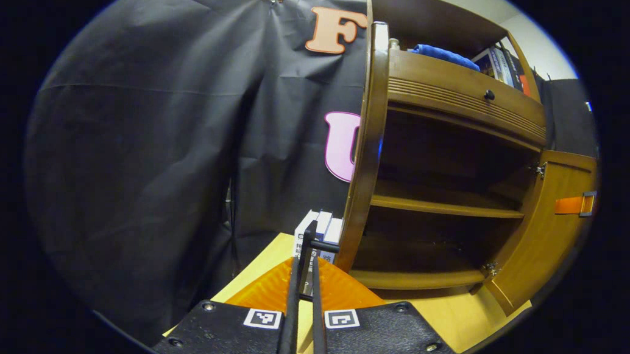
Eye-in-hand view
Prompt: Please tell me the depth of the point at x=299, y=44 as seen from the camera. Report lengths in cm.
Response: 65.8 centimeters

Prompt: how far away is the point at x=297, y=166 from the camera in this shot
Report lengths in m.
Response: 0.750 meters

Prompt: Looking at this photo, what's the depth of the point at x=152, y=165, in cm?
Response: 35.4 centimeters

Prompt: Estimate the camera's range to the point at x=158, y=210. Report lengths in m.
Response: 0.385 meters

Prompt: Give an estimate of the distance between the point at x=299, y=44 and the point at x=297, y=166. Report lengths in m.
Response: 0.616 meters

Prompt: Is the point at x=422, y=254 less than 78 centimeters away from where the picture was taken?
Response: Yes

